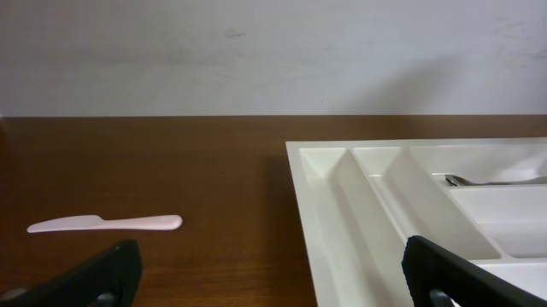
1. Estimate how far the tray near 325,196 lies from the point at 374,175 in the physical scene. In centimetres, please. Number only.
9.2
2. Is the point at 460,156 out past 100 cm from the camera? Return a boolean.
False
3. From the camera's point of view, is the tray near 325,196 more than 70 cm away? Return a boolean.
False
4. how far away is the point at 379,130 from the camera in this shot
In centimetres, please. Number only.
55.9
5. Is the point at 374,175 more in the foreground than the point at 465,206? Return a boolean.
False
